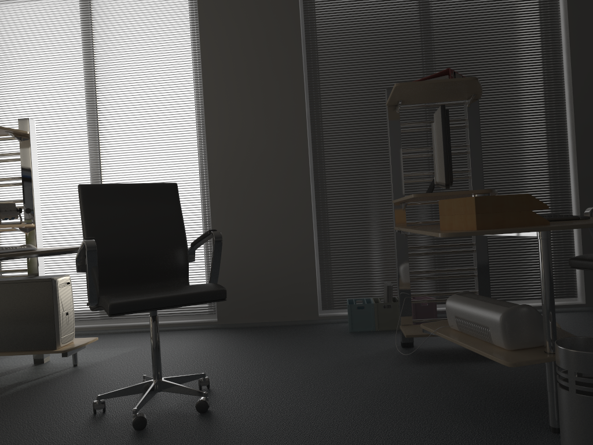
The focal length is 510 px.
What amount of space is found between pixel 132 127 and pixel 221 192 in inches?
35.9

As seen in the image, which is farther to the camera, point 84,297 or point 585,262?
point 84,297

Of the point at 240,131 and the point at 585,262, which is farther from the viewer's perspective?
the point at 240,131

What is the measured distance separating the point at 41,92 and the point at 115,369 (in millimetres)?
2605

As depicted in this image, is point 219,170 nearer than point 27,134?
No

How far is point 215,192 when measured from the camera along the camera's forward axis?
13.3 feet

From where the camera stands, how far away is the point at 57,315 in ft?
9.90

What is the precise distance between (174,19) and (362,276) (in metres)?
2.55

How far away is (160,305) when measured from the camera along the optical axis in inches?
80.7

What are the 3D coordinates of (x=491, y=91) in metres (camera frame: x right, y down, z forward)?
(1.50, -1.01, 3.95)

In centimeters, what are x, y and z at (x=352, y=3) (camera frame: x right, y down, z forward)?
(44, -172, 402)

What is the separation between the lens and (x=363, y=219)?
4.03 metres

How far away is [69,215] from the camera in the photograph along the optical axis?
4329 millimetres

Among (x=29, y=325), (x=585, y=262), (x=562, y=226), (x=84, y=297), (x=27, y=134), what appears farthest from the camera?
(x=84, y=297)

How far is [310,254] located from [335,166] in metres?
0.72

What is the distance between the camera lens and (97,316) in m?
4.20

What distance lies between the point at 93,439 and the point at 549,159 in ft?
11.8

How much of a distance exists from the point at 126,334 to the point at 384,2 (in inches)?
130

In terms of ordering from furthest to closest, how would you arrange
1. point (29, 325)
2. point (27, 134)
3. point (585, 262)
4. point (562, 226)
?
point (27, 134), point (29, 325), point (585, 262), point (562, 226)

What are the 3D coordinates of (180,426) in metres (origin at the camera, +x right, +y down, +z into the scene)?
(-0.47, 0.83, 2.09)

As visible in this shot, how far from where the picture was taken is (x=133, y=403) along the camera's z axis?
7.87 feet

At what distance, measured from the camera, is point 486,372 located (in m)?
2.53

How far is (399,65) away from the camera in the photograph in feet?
13.1
